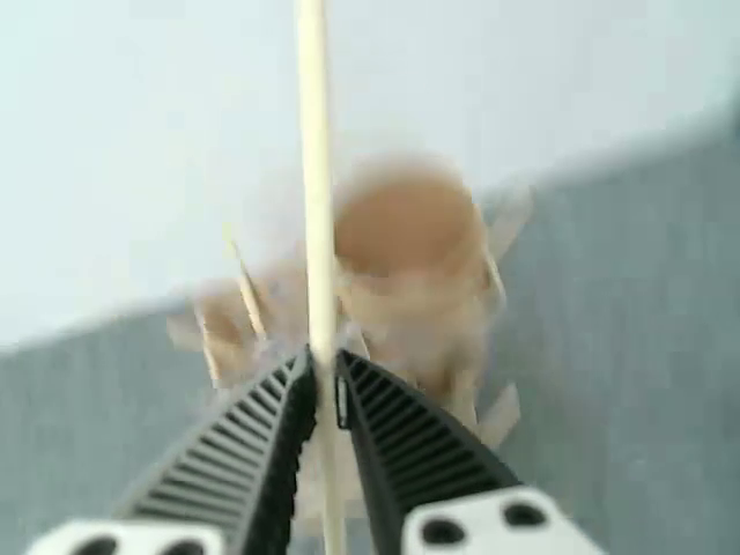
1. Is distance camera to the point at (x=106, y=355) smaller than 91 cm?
yep
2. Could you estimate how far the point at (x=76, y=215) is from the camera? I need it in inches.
16.3 in
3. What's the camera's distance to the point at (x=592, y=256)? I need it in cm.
45.3 cm
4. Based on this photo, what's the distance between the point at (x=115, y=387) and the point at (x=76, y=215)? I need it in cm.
13.9 cm
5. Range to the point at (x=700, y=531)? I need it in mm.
325 mm
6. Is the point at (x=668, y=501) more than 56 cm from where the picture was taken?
nope
